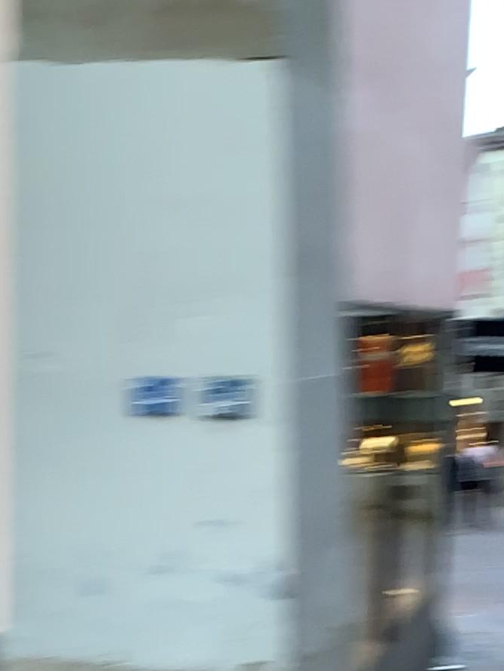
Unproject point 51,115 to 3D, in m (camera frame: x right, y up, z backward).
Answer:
(-0.62, 0.67, -3.81)

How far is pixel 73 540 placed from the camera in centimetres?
376

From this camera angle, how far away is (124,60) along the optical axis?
3749mm

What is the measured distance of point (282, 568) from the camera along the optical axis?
3580 mm

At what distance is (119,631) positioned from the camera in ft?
12.1

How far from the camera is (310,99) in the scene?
3.61 metres

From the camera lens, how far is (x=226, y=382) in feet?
12.0

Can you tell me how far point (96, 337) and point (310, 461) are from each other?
30.6 inches

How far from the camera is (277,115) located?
3.63 metres

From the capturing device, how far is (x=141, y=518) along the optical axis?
145 inches

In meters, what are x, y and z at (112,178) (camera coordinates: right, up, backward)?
(-0.42, 0.47, -3.75)

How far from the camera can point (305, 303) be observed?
360 centimetres

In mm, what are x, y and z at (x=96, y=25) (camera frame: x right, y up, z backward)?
(-472, 932, -3778)
